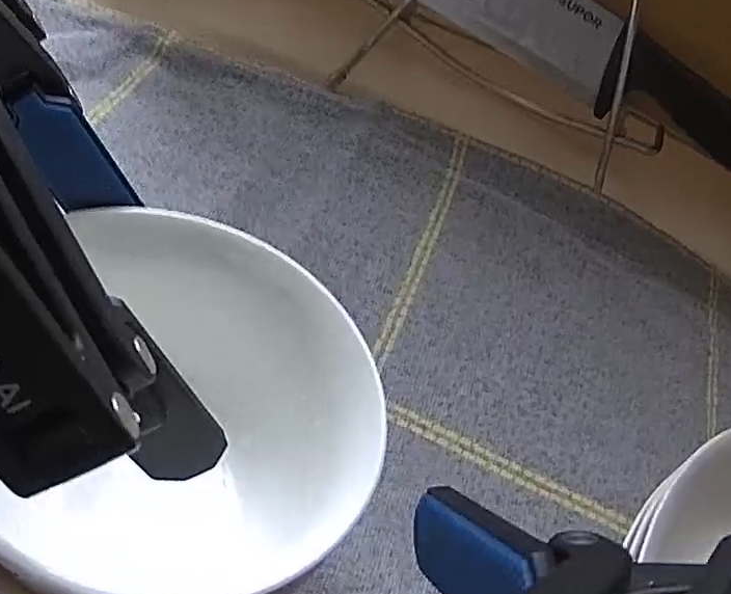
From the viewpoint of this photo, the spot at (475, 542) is 11.5 cm away.
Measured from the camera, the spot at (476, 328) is 30.3 cm away.
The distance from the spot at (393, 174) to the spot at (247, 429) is 19.8 cm.
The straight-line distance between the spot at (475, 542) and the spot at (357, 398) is 5.4 cm.
